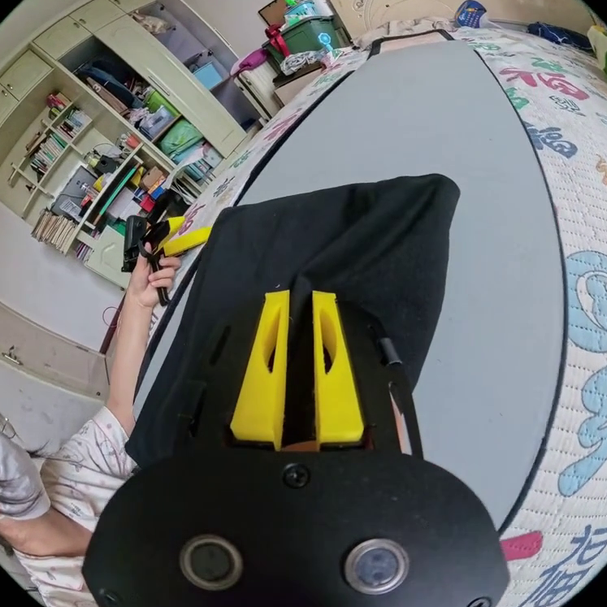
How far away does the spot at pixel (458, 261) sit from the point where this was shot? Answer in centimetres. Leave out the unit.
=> 18.8
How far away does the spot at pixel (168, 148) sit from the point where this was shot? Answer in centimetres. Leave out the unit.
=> 239.1
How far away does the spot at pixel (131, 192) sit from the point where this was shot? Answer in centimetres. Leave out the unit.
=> 246.4
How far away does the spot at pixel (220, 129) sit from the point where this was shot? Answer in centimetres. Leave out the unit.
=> 268.7
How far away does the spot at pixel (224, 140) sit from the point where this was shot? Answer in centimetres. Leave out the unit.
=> 279.7
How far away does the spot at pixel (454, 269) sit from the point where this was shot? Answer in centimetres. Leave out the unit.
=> 18.8
